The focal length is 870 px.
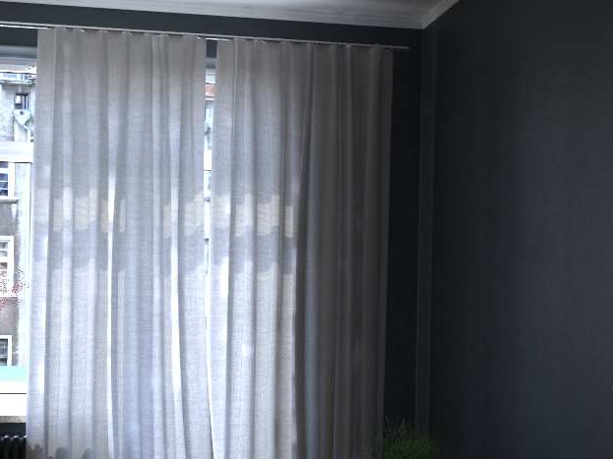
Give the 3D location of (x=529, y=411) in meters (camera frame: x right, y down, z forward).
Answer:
(0.89, 0.73, 3.53)

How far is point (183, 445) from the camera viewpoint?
4.31 metres

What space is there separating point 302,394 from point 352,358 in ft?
1.05

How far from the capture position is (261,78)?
14.7 ft

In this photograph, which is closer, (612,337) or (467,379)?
(612,337)

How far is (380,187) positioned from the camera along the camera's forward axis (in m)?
4.62

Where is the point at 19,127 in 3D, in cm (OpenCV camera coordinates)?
(-154, -55, 462)

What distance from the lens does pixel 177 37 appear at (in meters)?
4.45

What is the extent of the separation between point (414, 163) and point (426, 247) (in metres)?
0.48

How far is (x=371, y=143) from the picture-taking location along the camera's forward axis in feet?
15.1

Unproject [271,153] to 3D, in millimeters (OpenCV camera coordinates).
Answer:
(-184, -389, 4519)

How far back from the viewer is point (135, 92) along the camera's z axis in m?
4.39

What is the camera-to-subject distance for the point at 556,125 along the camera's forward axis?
3.44 meters

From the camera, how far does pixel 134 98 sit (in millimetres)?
4383

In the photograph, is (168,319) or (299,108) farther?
(299,108)

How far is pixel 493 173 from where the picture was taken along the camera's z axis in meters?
3.97

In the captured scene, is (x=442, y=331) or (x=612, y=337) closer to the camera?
(x=612, y=337)

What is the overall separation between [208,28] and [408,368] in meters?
2.13

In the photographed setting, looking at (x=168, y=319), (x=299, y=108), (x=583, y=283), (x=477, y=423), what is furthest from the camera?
(x=299, y=108)

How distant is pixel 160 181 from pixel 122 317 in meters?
0.71

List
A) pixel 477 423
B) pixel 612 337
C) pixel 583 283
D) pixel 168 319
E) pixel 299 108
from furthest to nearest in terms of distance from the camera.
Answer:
pixel 299 108, pixel 168 319, pixel 477 423, pixel 583 283, pixel 612 337

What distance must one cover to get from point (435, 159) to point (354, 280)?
0.77 metres

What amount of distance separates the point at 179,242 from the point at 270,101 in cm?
87
